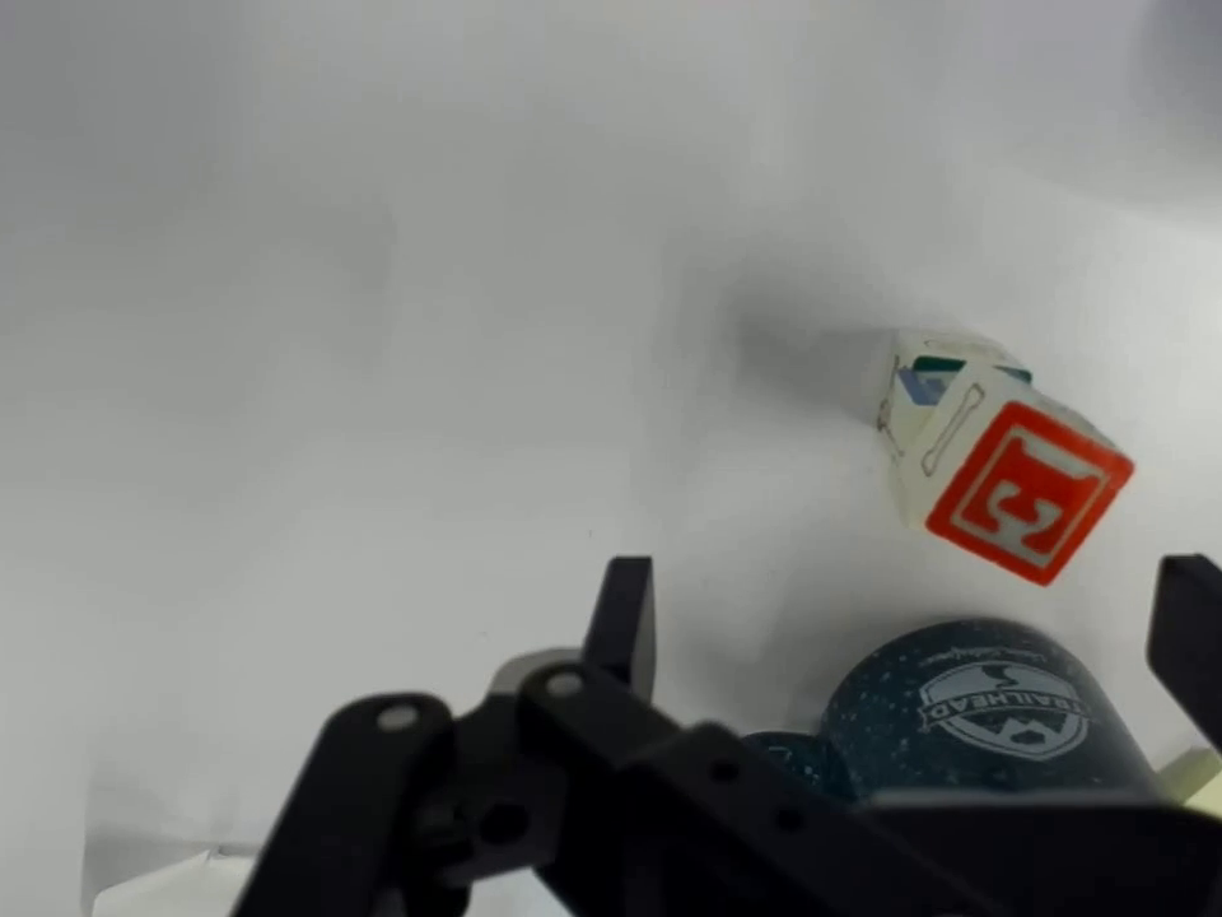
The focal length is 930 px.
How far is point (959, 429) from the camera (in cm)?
18.1
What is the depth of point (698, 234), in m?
0.247
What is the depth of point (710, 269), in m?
0.251
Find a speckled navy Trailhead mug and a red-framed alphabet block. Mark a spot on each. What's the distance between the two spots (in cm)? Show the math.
Speckled navy Trailhead mug: at (1008, 712), depth ≈ 24.4 cm
Red-framed alphabet block: at (1026, 489), depth ≈ 17.7 cm
Gap in the image plane ≈ 6.2 cm
Depth gap = 24.4 − 17.7 = 6.7 cm
Total distance = √(gap in the image plane² + depth gap²) = √(6.2² + 6.7²) = 9.1 cm
